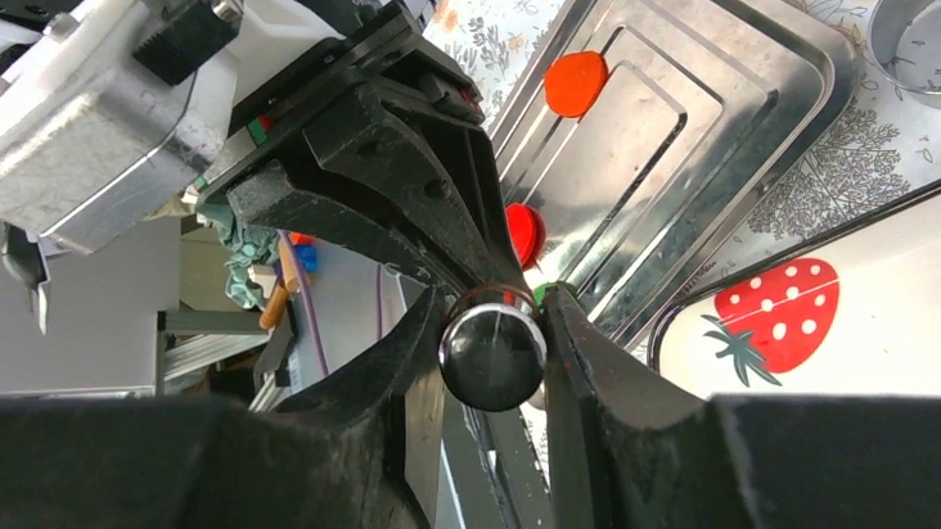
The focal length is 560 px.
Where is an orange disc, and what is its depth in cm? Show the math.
Location: (575, 78)
Opposite edges: (554, 111), (594, 51)
Apparent size = sqrt((594 - 554)^2 + (111 - 51)^2) = 72 px
True size ≈ 6.0 cm
Depth = focal length * true size / apparent size = 560 * 6.0 / 72 = 46.7 cm
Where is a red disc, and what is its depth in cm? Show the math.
Location: (526, 221)
Opposite edges: (518, 205), (536, 258)
Apparent size = sqrt((536 - 518)^2 + (258 - 205)^2) = 56 px
True size ≈ 5.1 cm
Depth = focal length * true size / apparent size = 560 * 5.1 / 56 = 51.0 cm
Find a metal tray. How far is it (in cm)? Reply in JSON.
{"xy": [643, 179], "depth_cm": 41.1}
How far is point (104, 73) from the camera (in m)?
0.09
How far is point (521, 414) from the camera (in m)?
0.48
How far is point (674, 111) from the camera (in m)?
0.40
